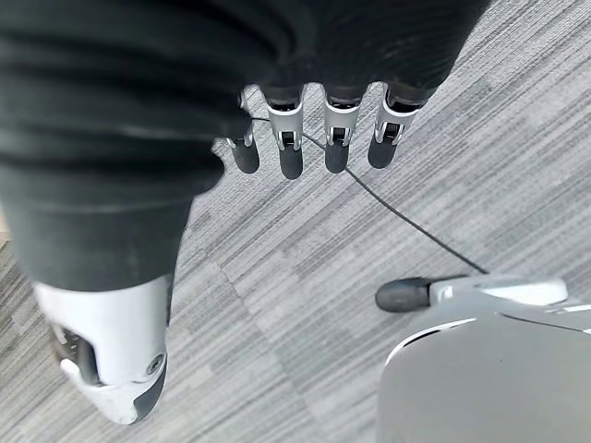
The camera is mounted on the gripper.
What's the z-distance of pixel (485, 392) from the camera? 152 millimeters.
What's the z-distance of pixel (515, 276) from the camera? 546 millimeters.
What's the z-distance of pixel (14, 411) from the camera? 1006 millimeters.
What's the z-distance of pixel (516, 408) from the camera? 137 millimeters.
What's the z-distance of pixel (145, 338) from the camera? 88 millimeters.
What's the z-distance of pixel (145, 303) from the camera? 80 millimeters.
